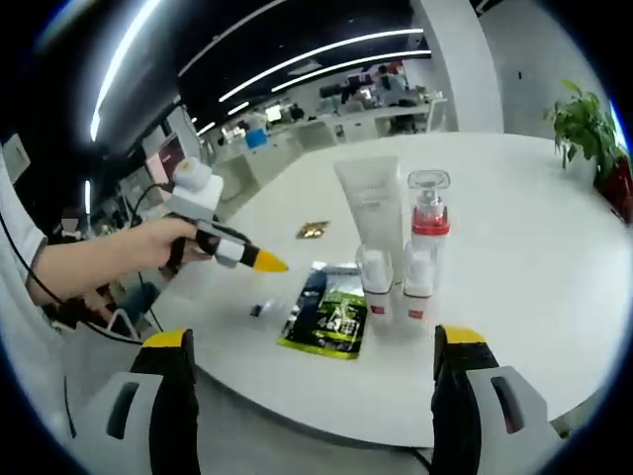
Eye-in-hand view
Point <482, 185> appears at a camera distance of 38.3 centimetres.
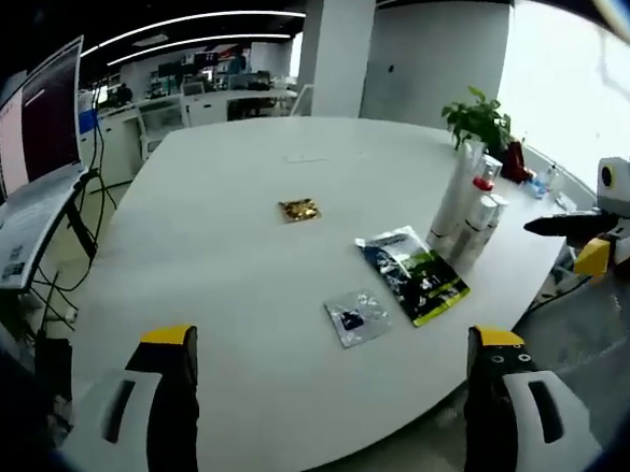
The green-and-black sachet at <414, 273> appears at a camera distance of 29.6 centimetres.
